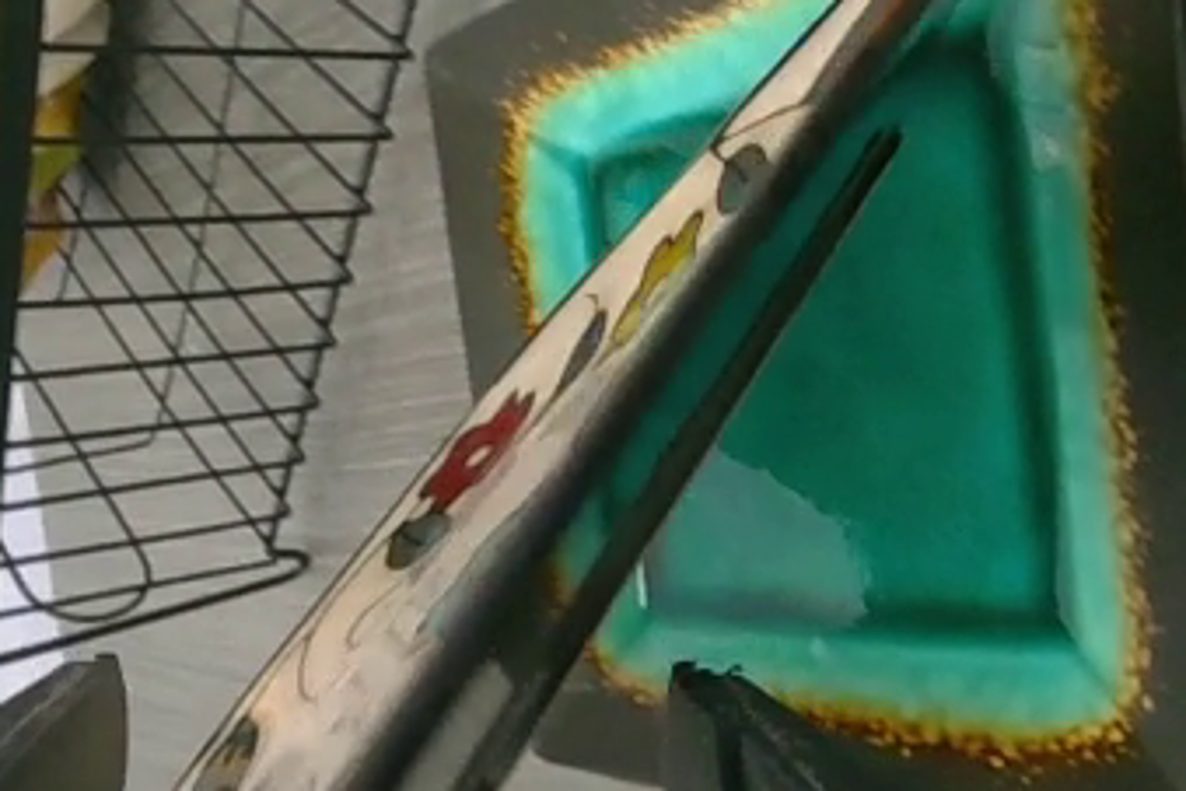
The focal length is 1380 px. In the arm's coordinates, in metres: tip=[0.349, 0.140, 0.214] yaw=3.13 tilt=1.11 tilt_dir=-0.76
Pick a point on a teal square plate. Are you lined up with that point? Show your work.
Teal square plate: pixel (956, 540)
Where the gripper would land if it went straight down: (1169, 519)
Gap right in the picture ≈ -0.048 m
Gap up in the picture ≈ -0.016 m
Picture right, in the arm's axes = (cos(yaw), sin(yaw)) = (cos(3.13), sin(3.13)) = (-1.000, 0.012)
Picture up, in the arm's axes = (-sin(yaw), cos(yaw)) = (-0.012, -1.000)
Move = gap right × picture right + gap up × picture up = -0.048 × (-1.000, 0.012) + (-0.016) × (-0.012, -1.000) = (0.048, 0.015) m
Target = tip + move = (0.349, 0.140) + (0.048, 0.015) = (0.397, 0.155) m
Distance to move = √(0.048² + 0.015²) = 0.050 m
Lined up (within 0.02 m)? 0.050 ≥ 0.02, so no
